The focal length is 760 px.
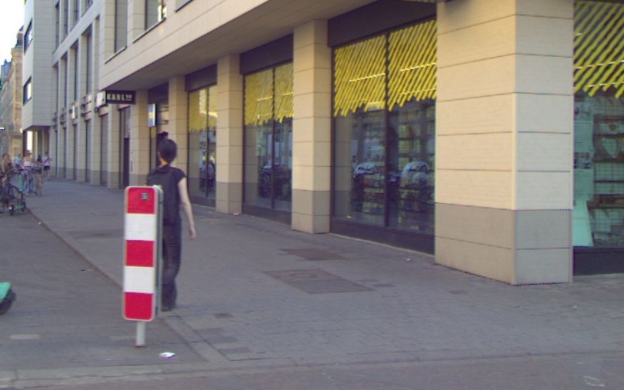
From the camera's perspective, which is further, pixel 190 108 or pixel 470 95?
pixel 190 108

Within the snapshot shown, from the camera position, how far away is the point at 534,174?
923cm

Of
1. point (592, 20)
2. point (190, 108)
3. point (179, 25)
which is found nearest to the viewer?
point (592, 20)

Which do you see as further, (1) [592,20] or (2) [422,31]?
(2) [422,31]

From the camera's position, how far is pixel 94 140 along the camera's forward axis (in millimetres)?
36183

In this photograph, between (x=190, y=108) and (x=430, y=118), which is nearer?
(x=430, y=118)

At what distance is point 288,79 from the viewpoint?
14488 mm

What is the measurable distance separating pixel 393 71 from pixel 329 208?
293 centimetres

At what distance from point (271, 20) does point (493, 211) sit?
6.70m

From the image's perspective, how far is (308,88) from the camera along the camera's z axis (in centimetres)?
1373

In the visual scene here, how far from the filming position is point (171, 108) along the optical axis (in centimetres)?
2237

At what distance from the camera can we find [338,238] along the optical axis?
1247cm

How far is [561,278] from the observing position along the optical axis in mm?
9205

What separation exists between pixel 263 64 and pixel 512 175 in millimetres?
8584

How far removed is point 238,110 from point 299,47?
429 cm

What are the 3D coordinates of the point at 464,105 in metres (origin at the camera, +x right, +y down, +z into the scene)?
(1.83, -1.07, 9.78)

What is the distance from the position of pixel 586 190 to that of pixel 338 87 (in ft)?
49.0

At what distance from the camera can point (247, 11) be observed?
13486mm

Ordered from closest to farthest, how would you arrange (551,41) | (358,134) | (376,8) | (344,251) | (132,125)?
(551,41) → (344,251) → (376,8) → (132,125) → (358,134)

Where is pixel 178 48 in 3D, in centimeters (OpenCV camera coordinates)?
(-318, -339, 1777)

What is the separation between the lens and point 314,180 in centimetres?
1391

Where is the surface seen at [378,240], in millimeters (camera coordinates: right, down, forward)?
(969, 661, 12059)

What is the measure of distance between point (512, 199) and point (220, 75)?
10540mm
